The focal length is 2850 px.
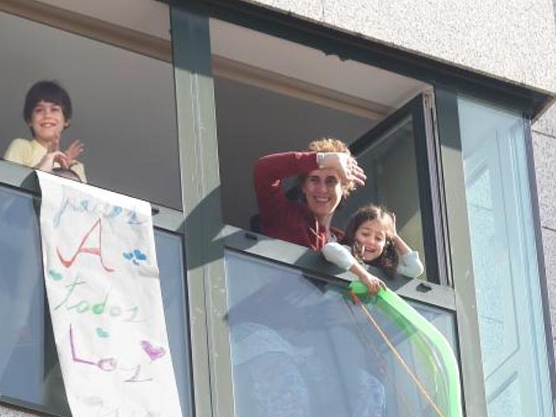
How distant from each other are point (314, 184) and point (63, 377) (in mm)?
2368

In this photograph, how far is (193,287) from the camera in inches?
536

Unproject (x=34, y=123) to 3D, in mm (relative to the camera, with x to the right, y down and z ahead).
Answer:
(-1235, -430, 14432)

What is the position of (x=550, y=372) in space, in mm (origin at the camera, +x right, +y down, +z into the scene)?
(1417, 853, 14897)

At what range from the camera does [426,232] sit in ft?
49.3

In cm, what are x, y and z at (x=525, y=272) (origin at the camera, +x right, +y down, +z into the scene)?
(130, 34, 1506)

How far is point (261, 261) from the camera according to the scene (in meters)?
14.0

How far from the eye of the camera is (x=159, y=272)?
13.5m

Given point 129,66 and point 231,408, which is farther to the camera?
point 129,66

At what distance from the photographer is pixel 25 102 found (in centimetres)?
1474

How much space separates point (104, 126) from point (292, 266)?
4.00 meters

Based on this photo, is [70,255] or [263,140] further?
[263,140]

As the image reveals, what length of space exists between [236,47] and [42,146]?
1.26 m

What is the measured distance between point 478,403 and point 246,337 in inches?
54.7

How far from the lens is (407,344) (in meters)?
14.3

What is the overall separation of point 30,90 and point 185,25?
969 mm

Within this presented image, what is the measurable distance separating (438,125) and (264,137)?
10.1 feet

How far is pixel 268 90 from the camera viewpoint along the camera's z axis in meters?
15.6

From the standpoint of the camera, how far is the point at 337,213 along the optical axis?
1604cm

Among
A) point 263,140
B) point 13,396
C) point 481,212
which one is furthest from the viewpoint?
point 263,140

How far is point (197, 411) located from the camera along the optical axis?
43.6 feet

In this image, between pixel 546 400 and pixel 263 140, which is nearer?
pixel 546 400

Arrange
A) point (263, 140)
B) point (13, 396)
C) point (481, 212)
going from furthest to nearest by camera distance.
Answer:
point (263, 140), point (481, 212), point (13, 396)
